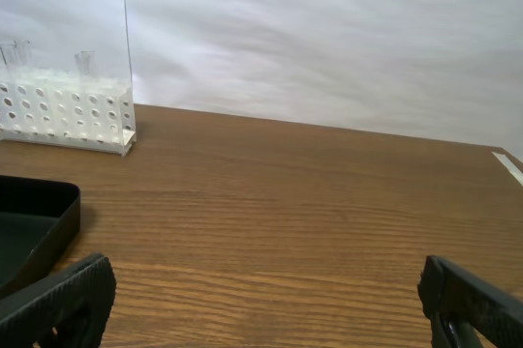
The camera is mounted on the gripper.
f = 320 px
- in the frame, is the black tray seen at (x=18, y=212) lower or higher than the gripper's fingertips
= higher
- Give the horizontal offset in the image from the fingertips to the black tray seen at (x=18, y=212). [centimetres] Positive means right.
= -25.9
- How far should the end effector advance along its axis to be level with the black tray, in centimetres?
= 19.2
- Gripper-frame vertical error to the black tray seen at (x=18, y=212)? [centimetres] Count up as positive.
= -11.3
